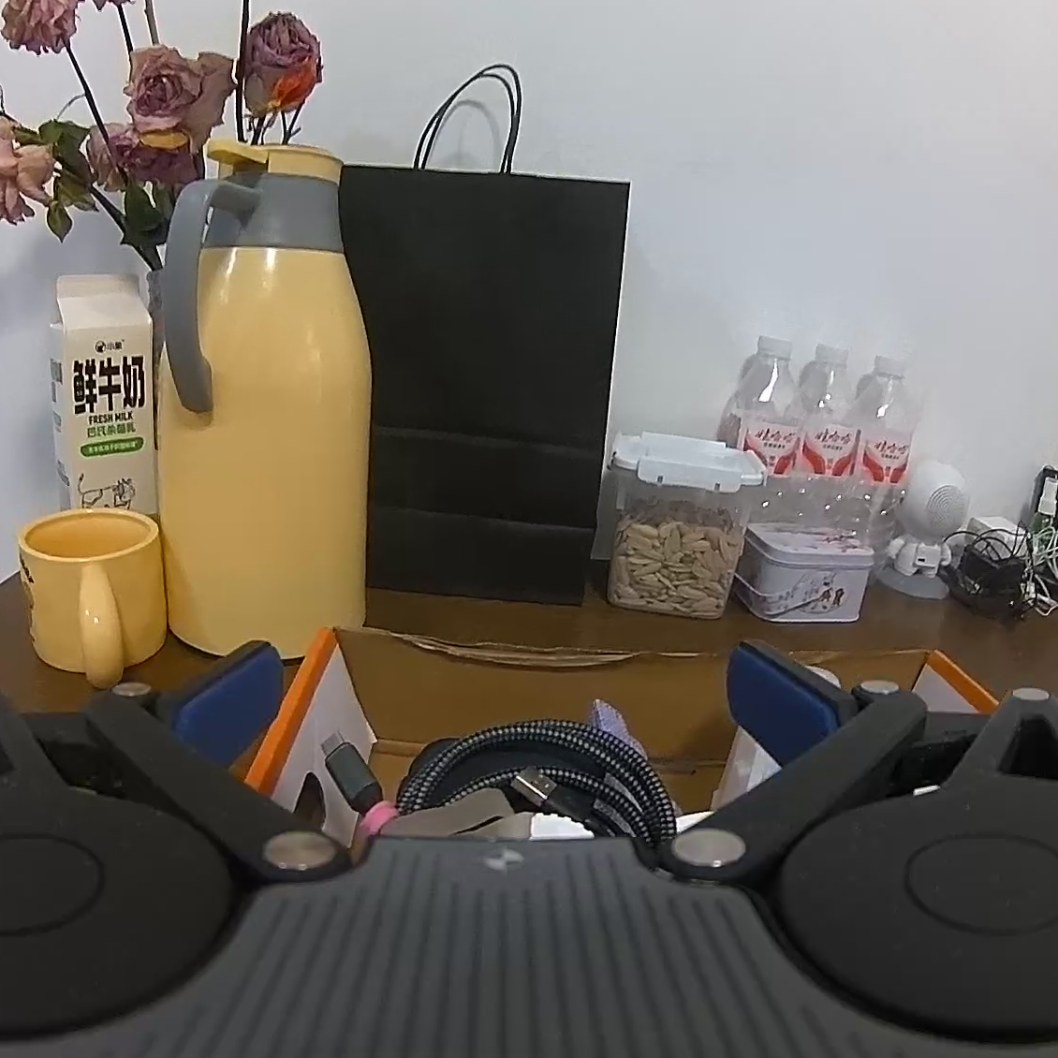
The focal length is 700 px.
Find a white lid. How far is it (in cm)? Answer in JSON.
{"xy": [659, 459], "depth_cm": 50.8}
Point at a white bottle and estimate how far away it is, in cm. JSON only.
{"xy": [830, 437], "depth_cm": 58.7}
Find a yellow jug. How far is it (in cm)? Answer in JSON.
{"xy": [264, 378], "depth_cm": 36.5}
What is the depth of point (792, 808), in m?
0.065
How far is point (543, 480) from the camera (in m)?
0.522
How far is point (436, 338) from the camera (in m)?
0.506
